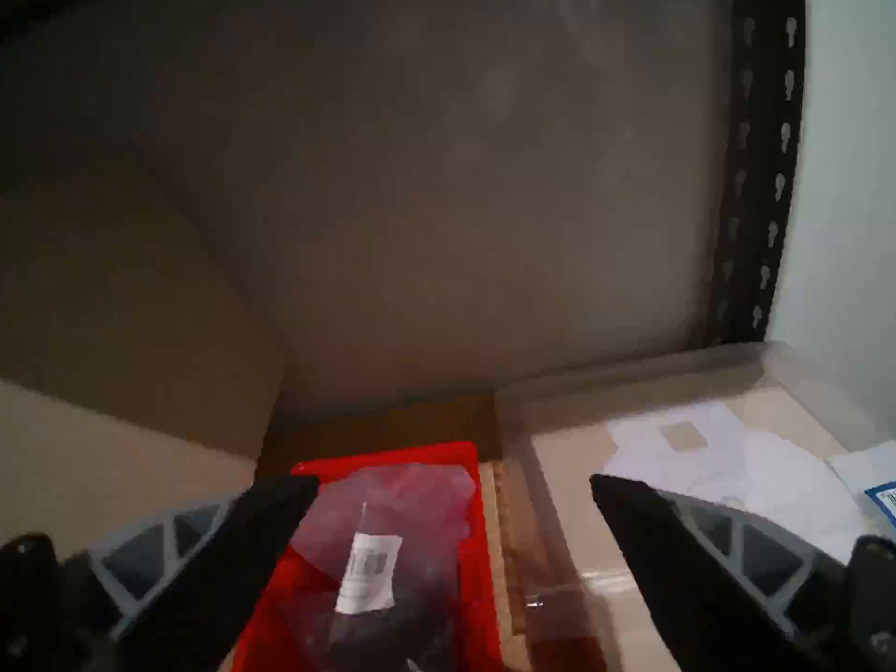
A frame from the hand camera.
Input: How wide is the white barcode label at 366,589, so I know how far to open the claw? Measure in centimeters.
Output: ~1.9 centimetres
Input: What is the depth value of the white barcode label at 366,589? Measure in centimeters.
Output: ~17.4 centimetres
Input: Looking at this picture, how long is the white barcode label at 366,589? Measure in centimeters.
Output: ~3.0 centimetres
